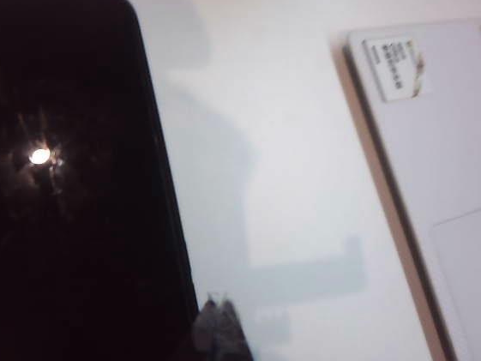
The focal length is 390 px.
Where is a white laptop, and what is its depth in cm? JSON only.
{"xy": [453, 172], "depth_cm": 17.5}
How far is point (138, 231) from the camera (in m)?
0.125
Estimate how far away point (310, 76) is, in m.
0.173
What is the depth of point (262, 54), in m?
0.168
